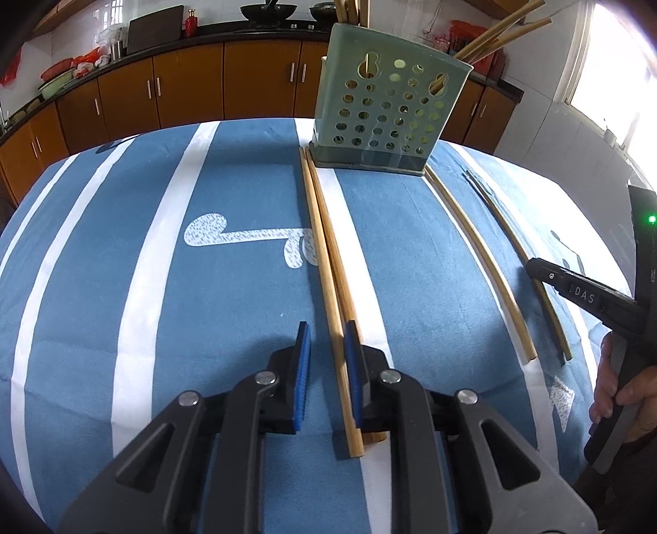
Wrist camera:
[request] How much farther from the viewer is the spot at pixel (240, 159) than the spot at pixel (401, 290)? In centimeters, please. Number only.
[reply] 6.7
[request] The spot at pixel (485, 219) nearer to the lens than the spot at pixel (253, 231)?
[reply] no
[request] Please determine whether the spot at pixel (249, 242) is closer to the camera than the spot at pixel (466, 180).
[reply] yes
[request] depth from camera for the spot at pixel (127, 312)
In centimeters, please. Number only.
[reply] 11.9
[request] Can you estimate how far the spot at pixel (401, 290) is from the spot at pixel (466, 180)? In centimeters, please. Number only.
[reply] 22.6
